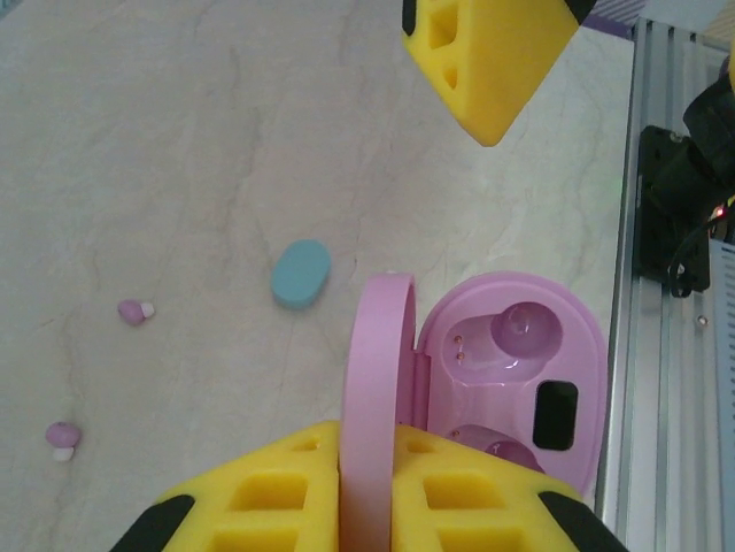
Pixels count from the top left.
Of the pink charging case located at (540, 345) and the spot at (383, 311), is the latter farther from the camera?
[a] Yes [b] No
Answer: [b]
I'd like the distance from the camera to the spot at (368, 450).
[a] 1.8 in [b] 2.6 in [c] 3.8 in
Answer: [b]
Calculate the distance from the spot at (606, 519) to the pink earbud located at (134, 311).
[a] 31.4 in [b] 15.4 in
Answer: [b]
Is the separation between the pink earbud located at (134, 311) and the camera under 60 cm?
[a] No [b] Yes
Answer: [b]
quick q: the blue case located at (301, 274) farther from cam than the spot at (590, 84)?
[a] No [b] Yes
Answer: [a]
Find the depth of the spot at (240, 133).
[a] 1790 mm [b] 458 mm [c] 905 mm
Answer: [b]
